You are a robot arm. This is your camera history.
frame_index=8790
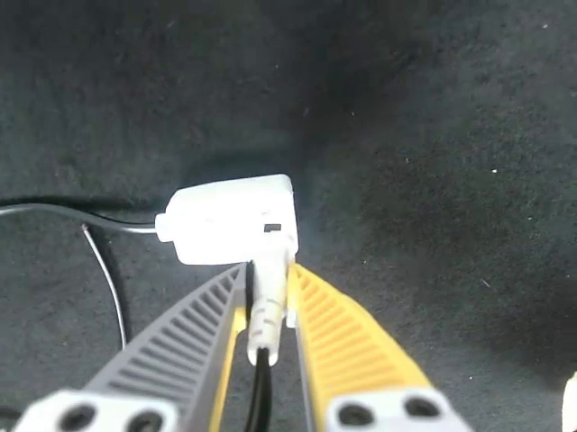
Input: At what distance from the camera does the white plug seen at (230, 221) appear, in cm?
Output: 15.4
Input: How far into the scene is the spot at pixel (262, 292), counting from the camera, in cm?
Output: 12.0
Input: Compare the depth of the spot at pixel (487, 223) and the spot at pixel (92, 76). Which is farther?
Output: spot at pixel (487, 223)
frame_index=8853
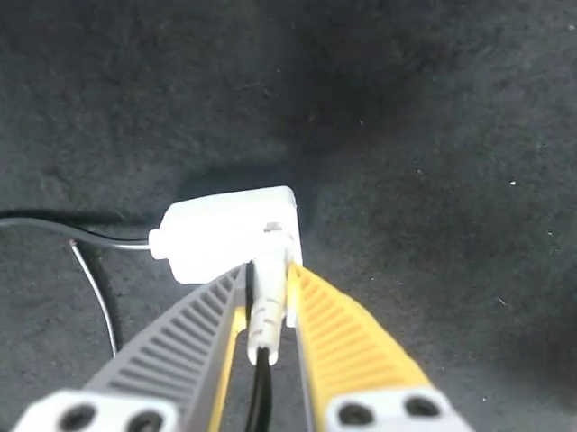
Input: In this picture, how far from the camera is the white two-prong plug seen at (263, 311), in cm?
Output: 11.8
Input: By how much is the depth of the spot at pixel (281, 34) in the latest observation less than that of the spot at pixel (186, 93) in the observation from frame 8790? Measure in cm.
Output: 2.2
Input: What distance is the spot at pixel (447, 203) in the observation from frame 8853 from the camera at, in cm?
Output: 16.0
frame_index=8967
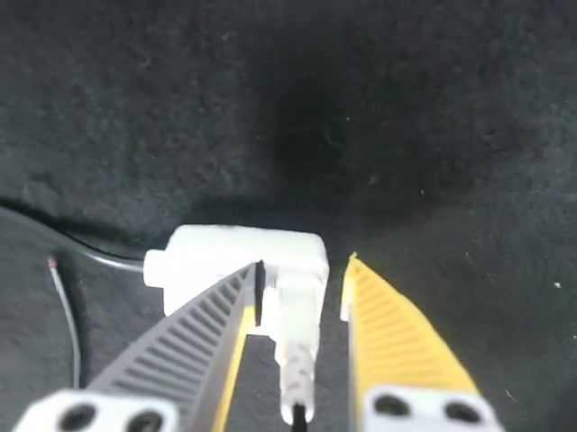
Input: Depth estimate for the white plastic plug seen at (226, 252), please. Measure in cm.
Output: 12.6
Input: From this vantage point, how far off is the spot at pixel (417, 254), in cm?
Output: 13.1
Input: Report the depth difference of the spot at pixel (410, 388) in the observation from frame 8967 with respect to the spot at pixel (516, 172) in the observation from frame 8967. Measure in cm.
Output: -3.8
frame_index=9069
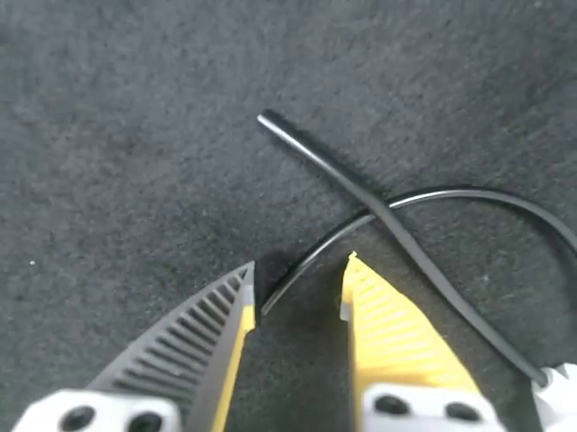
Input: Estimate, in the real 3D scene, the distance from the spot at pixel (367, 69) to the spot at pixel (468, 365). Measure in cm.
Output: 11.3
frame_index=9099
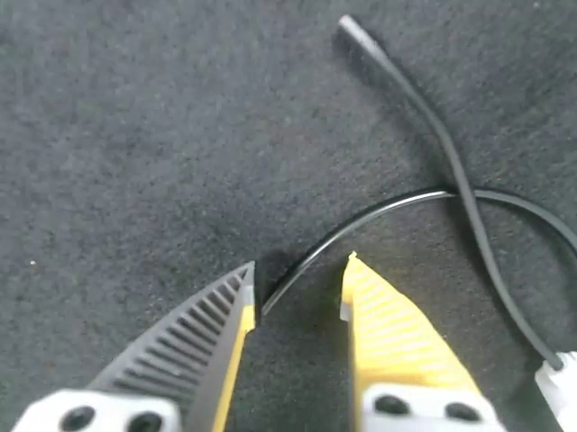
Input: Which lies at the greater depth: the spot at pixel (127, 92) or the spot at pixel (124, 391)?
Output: spot at pixel (127, 92)
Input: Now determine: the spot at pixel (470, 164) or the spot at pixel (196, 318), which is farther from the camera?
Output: spot at pixel (470, 164)
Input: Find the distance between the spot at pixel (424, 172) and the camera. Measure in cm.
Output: 13.1
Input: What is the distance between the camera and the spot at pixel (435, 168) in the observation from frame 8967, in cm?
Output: 11.6
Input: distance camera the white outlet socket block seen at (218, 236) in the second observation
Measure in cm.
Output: 14.8
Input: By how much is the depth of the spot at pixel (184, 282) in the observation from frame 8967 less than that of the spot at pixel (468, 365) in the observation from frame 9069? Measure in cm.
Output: 2.3
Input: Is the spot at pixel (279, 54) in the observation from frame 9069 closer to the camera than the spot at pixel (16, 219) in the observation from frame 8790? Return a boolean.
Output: true
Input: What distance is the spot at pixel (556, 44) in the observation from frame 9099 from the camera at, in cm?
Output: 11.8
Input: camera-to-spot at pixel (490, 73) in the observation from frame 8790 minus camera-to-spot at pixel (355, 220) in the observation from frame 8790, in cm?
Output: -2.7
